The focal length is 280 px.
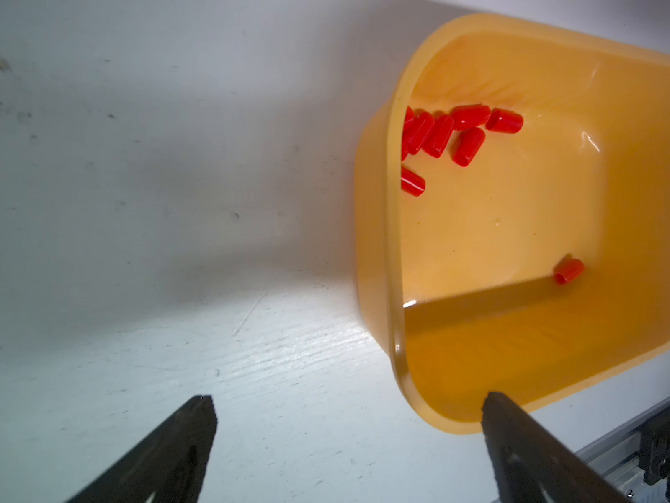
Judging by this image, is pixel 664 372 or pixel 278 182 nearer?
pixel 278 182

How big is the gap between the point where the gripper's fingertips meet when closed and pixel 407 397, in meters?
0.029

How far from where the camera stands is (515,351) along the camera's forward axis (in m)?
0.175

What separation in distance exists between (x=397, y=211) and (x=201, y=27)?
12.1cm

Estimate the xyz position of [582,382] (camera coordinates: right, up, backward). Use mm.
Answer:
(138, -68, -149)

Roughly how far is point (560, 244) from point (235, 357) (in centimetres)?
25.0

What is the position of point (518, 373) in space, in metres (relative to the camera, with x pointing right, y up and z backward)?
(0.107, -0.066, -0.158)

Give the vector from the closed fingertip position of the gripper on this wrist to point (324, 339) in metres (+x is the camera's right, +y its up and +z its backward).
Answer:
(-0.011, 0.001, -0.072)

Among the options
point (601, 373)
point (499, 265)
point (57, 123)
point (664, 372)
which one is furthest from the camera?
point (664, 372)

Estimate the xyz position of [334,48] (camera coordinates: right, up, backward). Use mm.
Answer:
(0, 101, -149)

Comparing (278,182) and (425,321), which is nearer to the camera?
(278,182)

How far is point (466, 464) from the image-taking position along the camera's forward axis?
0.715 feet

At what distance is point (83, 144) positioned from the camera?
124 millimetres

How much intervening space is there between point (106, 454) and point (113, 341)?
52 mm

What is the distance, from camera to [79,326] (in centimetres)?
13.1

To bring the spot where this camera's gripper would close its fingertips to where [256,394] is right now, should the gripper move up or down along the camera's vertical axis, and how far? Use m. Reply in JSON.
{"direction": "down", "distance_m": 0.025}

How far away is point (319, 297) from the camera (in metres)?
0.163

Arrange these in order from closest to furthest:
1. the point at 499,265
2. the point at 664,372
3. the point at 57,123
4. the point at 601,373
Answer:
the point at 57,123 < the point at 601,373 < the point at 499,265 < the point at 664,372

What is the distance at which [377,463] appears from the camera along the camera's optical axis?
0.191 metres

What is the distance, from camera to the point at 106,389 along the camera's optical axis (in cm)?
13.8

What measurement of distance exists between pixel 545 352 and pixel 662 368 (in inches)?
10.97

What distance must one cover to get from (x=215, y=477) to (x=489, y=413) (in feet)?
0.488

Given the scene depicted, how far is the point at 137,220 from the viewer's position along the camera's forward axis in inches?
5.22

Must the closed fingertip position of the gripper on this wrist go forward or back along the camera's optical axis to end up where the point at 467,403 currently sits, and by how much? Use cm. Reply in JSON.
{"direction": "forward", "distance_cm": 4.0}

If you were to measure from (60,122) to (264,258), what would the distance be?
0.096 m

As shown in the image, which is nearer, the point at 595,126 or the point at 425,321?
the point at 425,321

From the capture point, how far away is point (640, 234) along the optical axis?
20.0cm
